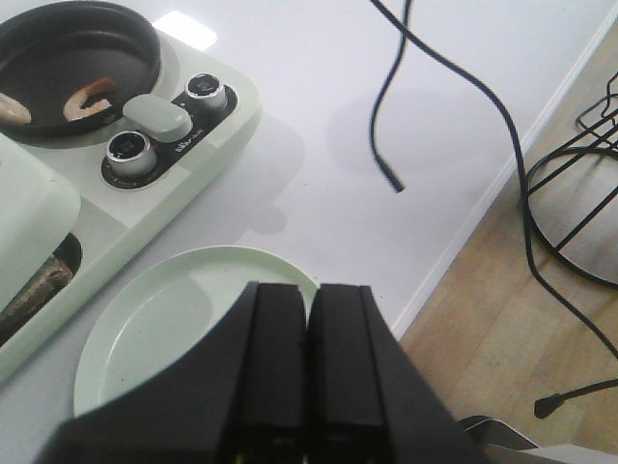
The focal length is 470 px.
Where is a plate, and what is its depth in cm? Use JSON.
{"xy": [172, 304], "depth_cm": 36.9}
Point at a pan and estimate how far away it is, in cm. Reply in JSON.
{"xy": [59, 47], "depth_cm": 46.6}
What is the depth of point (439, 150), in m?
0.466
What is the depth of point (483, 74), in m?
0.527
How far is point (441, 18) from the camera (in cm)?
58.3
